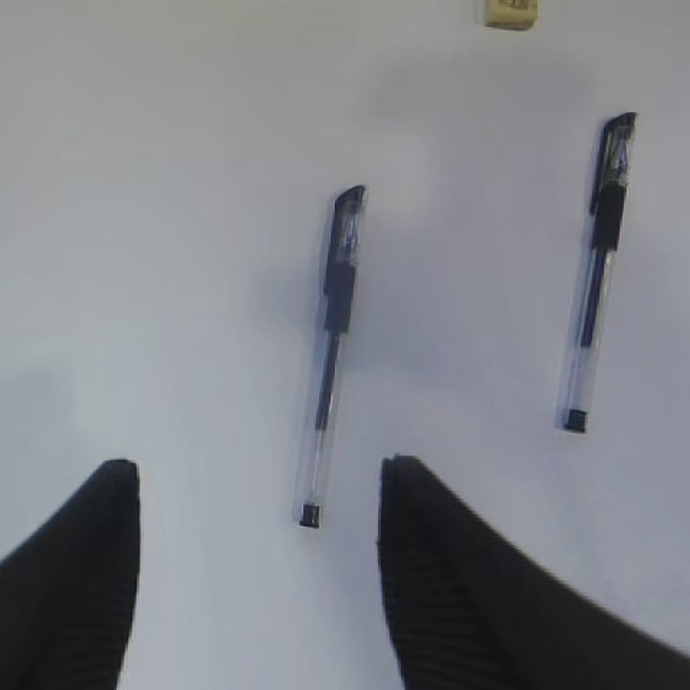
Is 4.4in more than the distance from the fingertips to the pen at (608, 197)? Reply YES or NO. NO
